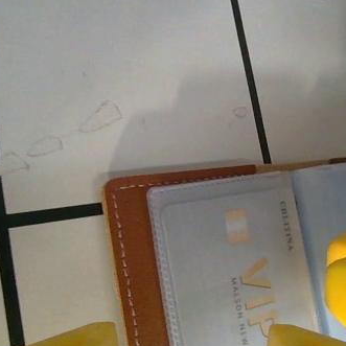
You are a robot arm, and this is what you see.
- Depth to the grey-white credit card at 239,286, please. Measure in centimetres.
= 13.9
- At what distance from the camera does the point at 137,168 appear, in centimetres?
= 13.8
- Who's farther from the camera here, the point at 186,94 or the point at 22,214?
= point at 186,94
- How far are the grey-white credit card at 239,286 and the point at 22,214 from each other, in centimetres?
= 7.4
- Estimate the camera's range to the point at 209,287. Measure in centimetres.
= 13.5
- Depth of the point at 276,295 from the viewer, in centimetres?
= 14.3
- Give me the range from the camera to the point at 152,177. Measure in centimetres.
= 13.8
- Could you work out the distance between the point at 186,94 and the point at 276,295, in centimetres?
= 7.9
